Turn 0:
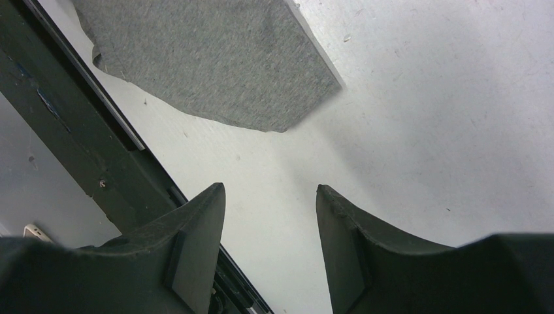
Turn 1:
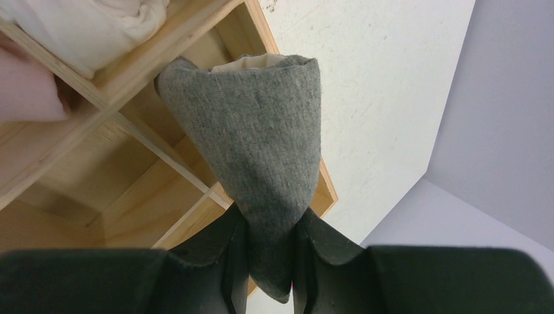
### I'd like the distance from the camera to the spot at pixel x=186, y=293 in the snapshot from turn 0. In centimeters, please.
I'd estimate 8.3 cm.

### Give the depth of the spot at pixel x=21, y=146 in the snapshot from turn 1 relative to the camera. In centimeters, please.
Looks like 11.8 cm.

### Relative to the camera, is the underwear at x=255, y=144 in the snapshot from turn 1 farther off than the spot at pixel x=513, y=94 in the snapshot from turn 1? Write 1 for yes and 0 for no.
0

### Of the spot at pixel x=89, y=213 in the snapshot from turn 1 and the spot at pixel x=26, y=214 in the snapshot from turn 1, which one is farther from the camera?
It would be the spot at pixel x=89, y=213 in the snapshot from turn 1.

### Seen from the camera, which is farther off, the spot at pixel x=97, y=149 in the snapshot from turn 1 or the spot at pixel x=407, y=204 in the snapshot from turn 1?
The spot at pixel x=407, y=204 in the snapshot from turn 1 lies farther out.

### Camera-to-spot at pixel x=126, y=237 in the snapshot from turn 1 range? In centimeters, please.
It's about 17.6 cm away.

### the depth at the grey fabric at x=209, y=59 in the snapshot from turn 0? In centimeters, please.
Around 22.2 cm.

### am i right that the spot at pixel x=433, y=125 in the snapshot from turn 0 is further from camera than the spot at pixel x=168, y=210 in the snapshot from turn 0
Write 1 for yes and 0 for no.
0

